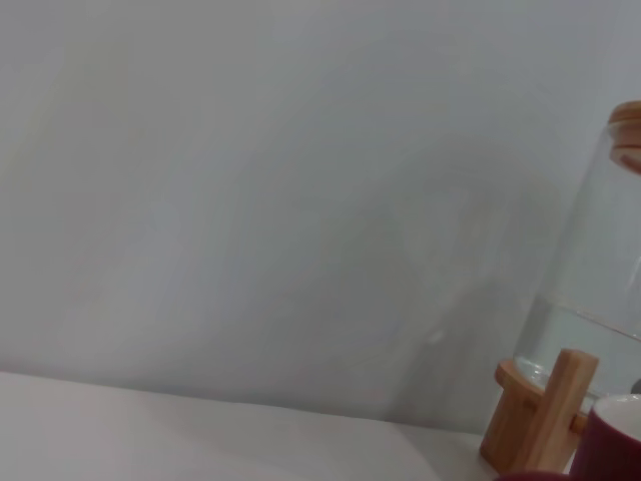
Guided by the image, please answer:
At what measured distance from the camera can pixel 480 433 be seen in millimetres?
626

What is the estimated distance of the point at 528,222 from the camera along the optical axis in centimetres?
58.5

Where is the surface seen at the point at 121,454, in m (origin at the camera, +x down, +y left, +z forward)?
(0.124, 0.112, 0.360)

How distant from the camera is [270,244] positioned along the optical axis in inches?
18.85

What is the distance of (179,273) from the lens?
1.490 feet

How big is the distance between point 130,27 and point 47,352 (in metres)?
0.23

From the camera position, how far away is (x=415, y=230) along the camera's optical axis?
53.3cm

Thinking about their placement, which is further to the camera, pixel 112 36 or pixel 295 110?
pixel 295 110

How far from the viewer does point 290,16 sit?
44.2 cm

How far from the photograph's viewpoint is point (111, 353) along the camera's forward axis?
44.7 cm

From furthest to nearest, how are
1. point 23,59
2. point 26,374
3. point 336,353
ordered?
point 336,353
point 26,374
point 23,59

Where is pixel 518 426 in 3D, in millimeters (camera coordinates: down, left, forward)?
(157, -176, 529)

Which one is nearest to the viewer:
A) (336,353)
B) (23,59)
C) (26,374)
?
(23,59)

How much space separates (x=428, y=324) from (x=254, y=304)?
17.4 centimetres

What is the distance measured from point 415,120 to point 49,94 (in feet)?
0.91

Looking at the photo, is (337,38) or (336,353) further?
(336,353)

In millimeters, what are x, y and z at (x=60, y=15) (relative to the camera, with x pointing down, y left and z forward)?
(-142, 157, 382)

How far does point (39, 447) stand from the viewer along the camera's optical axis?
339mm

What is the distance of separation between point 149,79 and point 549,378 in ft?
1.08

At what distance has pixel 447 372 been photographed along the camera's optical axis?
58.8cm

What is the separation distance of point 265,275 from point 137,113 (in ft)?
0.51

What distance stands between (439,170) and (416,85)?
0.08 metres

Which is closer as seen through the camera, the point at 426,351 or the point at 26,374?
the point at 26,374
